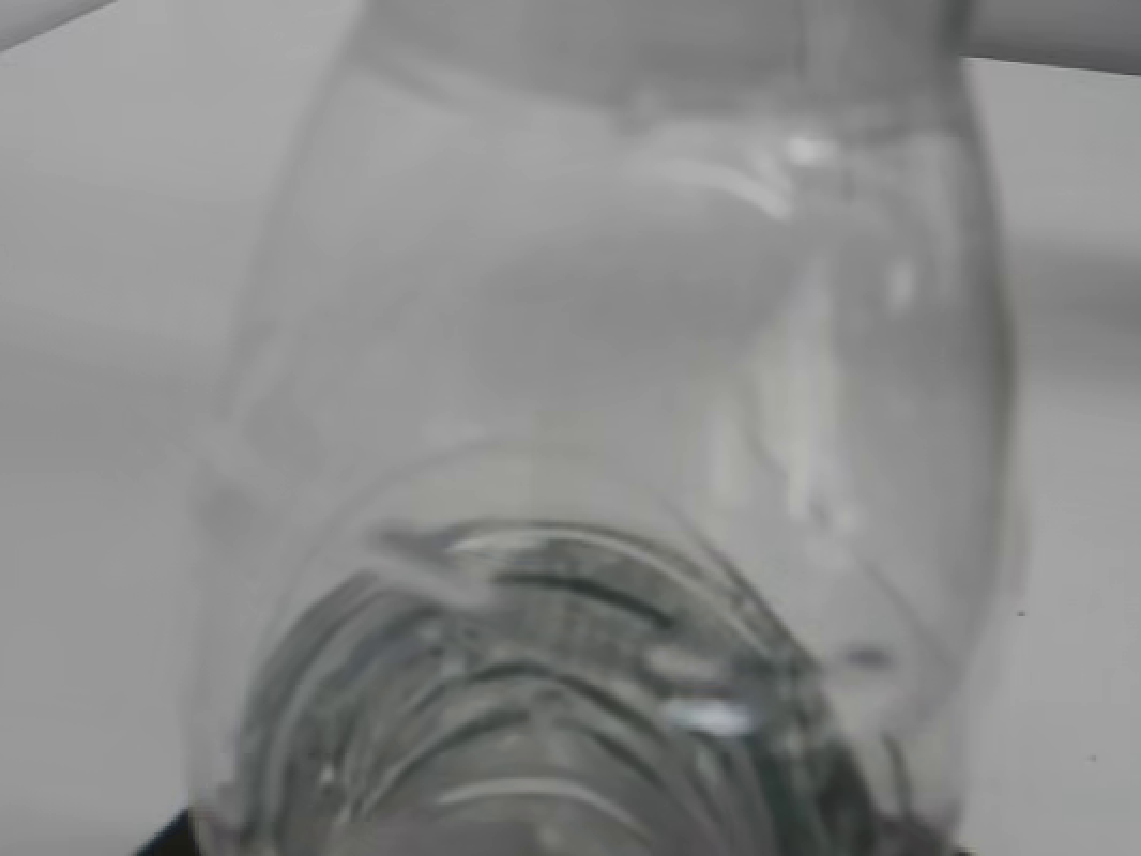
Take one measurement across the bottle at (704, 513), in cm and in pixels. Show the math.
Actual size ≈ 20.5 cm
Opposite edges: (204, 513), (1002, 513)
Apparent size = 1002 - 204 = 798 px
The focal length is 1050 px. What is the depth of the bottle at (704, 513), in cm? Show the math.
Depth = focal length × actual size / apparent size = 1050 × 20.5 / 798 = 27.0 cm
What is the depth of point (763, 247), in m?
0.38
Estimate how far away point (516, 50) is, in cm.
47.5
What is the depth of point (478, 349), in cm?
31.5
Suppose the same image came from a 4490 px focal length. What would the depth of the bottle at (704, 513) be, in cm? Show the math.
Depth = focal length × actual size / apparent size = 4490 × 20.5 / 798 = 115.3 cm
